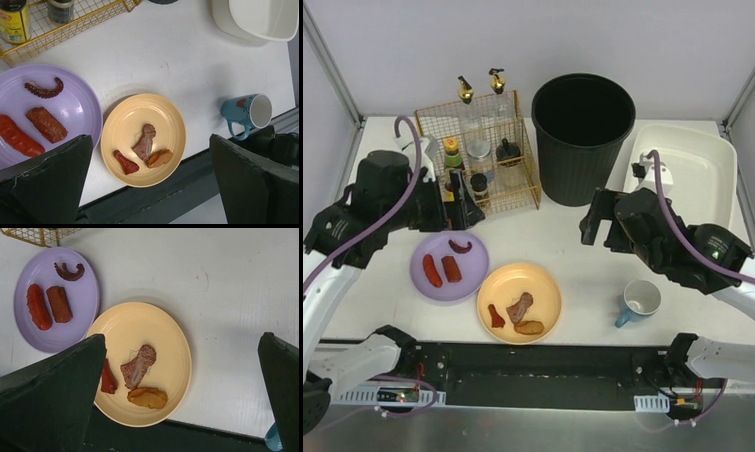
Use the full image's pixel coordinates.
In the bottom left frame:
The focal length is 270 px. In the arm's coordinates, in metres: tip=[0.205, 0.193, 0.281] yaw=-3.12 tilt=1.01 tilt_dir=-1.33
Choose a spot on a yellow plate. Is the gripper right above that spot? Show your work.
Yellow plate: pixel (162, 326)
Where the gripper would land: (241, 333)
Offset right in the image: about -0.127 m
Offset up in the image: about 0.012 m
Image right, in the arm's axes = (cos(yaw), sin(yaw)) = (cos(-3.12), sin(-3.12)) = (-1.000, -0.022)
Image up, in the arm's axes = (-sin(yaw), cos(yaw)) = (0.022, -1.000)
Move = offset right * image right + offset up * image up = -0.127 * (-1.000, -0.022) + 0.012 * (0.022, -1.000) = (0.127, -0.009) m
Goal = tip + move = (0.205, 0.193) + (0.127, -0.009) = (0.332, 0.184) m
Length of the move = sqrt(0.127^2 + (-0.009)^2) = 0.127 m
Lined up (within 0.02 m)? 0.127 >= 0.02, so no
